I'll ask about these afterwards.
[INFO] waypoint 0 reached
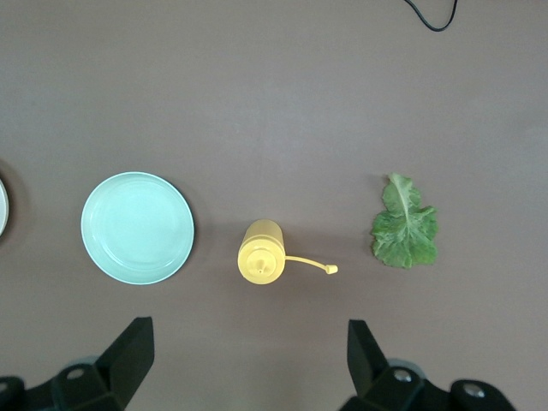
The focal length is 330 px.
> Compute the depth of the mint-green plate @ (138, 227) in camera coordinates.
59.1cm
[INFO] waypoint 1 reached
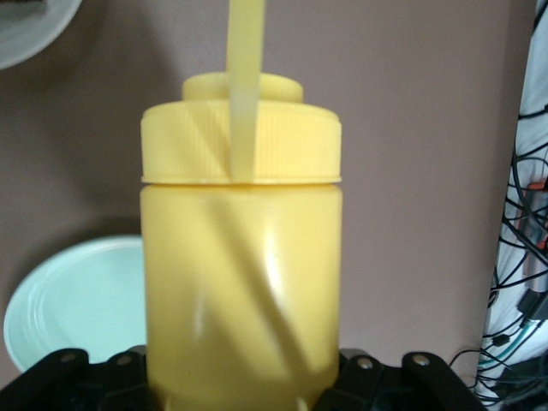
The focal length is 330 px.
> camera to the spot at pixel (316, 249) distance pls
8.2cm
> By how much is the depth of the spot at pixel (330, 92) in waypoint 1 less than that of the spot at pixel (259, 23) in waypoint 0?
24.0cm
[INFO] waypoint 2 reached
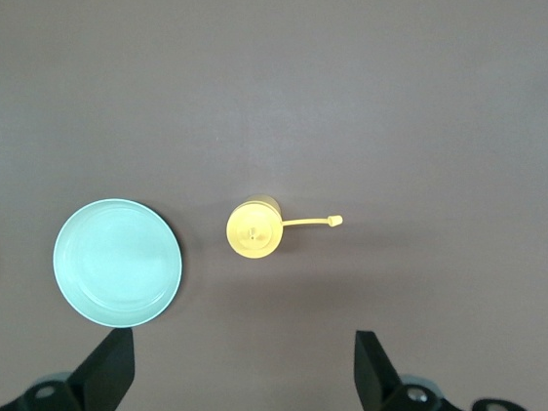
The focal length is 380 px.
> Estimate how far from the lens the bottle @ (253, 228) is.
41.1cm
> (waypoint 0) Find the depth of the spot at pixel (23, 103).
57.7cm
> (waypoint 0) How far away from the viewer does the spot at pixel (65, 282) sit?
61.3cm
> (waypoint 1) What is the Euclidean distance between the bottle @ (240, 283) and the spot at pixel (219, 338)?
1.4cm
